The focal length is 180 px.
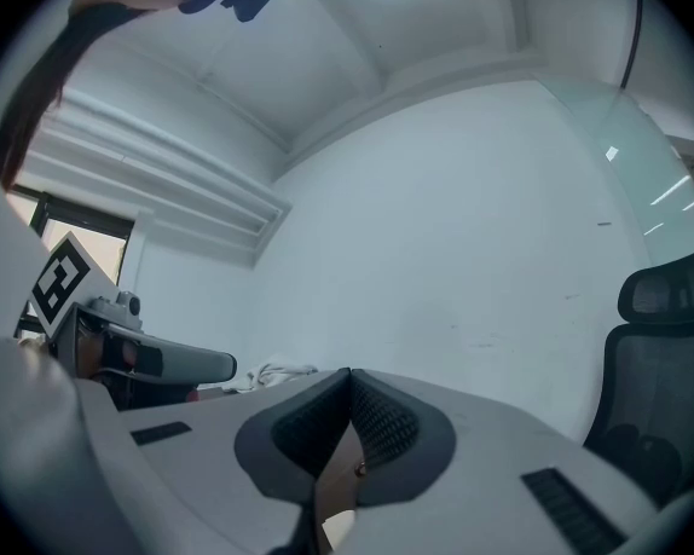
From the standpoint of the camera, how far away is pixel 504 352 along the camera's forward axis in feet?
1.898

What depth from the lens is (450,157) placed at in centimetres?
86.0

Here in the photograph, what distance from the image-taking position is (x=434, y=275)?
2.659ft

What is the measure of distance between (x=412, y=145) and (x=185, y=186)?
179.7cm

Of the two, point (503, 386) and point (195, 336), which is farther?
point (195, 336)

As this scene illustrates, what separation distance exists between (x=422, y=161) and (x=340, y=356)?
1.262 metres

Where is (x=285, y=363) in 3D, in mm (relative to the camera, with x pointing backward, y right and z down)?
(-782, -284, 399)

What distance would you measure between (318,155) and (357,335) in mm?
1664

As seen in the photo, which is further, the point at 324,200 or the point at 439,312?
the point at 324,200

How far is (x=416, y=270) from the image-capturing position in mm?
864

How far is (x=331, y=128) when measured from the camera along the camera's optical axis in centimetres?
184.5

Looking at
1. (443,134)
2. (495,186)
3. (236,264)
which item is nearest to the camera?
(495,186)

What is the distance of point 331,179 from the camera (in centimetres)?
138.0

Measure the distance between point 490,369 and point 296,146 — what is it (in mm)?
3002

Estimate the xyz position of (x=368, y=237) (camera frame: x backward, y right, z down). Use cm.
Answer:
(-106.3, 12.5, -23.6)

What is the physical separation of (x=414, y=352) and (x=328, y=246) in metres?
0.843

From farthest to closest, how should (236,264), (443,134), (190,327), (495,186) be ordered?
(236,264)
(190,327)
(443,134)
(495,186)

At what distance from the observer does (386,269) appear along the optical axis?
958 millimetres

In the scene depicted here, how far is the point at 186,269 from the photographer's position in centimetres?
127.8

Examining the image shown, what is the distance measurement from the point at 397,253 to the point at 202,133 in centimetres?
226.1

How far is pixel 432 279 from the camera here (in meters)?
0.814

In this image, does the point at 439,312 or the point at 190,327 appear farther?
the point at 190,327

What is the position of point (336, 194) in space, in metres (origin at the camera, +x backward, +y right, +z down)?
(-1.305, -0.077, -0.628)
